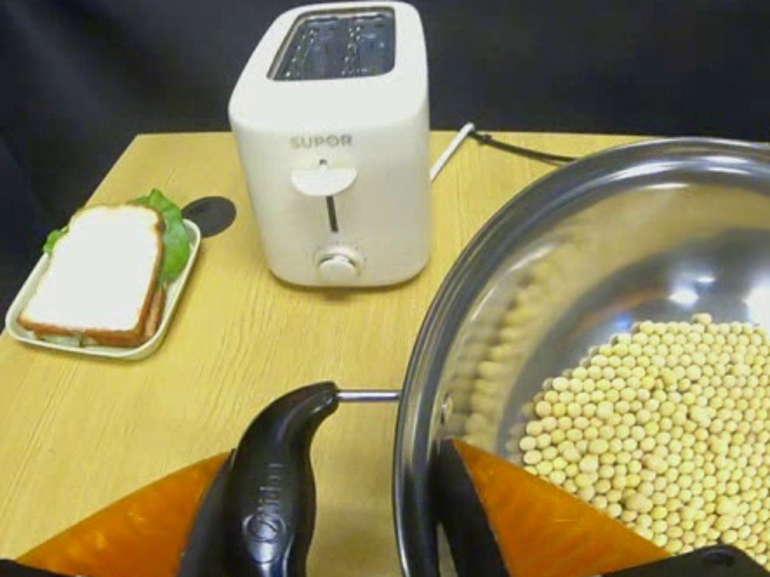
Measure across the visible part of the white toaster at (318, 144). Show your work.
True span ≈ 11.0 cm
Endpoints: (237, 146), (428, 143)
Apparent span = √((428 - 237)² + (146 - 143)²) = 191 px
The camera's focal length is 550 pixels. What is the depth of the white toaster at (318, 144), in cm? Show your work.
Distance from the camera = focal length · true span / apparent span = 550 · 11.0 / 191 = 31.7 cm
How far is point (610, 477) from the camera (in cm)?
17.8
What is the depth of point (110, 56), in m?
0.570
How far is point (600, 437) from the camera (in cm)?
19.2
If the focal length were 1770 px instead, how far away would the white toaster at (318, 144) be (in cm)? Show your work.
Distance from the camera = focal length · true span / apparent span = 1770 · 11.0 / 191 = 101.9 cm
